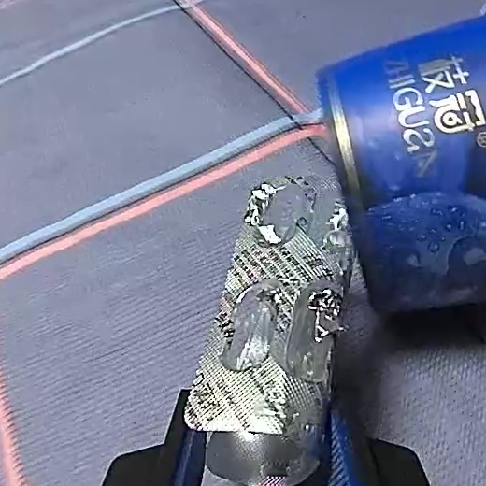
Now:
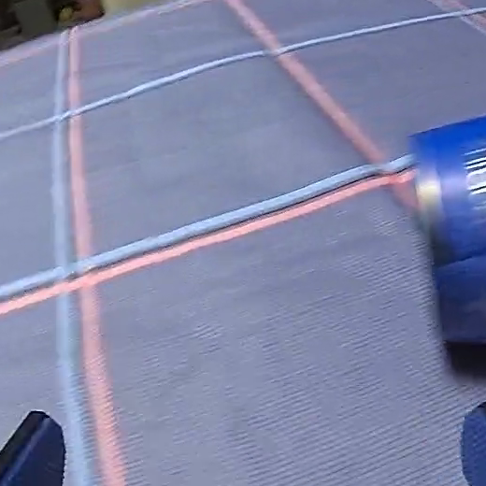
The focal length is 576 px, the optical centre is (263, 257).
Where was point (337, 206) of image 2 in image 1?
[255, 166]
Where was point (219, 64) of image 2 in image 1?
[126, 25]
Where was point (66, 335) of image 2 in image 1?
out of view
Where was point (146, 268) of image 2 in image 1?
[45, 260]
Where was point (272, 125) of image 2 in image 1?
[182, 84]
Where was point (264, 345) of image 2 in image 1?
[176, 339]
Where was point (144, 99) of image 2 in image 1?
[47, 72]
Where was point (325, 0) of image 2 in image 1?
out of view
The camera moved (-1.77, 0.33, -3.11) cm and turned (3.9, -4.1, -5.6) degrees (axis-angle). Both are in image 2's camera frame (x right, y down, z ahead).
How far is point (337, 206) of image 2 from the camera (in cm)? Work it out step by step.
Match in image 1: (255, 166)
Lens distortion: small
Without the rotation = (255, 166) rotated by (-3.9, 4.1, 5.6) degrees = (303, 207)
Parallax in x = 303 − 337 = -34 px
Pixels from centre = 303 − 263 = 40 px
Depth = (focal length × move right − pixels from centre × move ahead) / parallax = (576 × (-1.77) − 40 × (-3.11)) / (-34) = (-1019.52 − (-124.4)) / (-34) = -895.12 / (-34) = 26.3 cm
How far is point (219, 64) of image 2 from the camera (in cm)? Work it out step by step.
Match in image 1: (126, 25)
Lens distortion: too large to triangulate
Depth ≈ 38.0 cm
